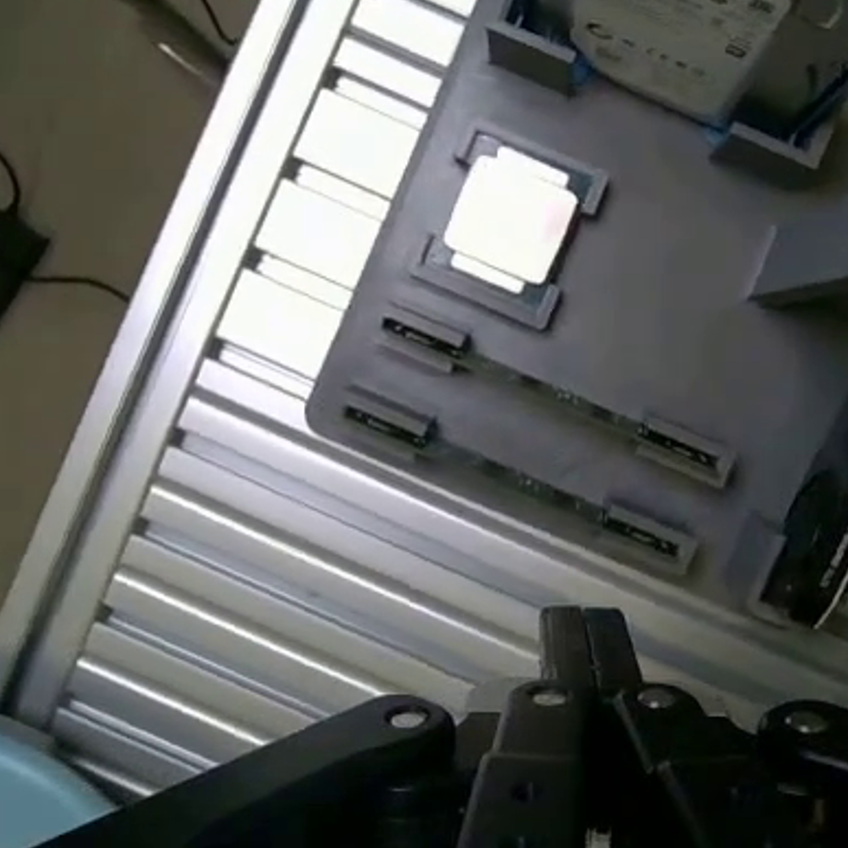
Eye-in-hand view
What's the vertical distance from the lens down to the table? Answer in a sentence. The camera is at 13.8 in.
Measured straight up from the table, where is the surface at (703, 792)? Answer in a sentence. It's 10.5 in up.
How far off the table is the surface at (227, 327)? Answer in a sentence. Its height is 0.0 in.
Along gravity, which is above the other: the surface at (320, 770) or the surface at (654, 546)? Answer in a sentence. It's the surface at (320, 770).
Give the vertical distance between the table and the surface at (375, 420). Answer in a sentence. It's 1.1 in up.
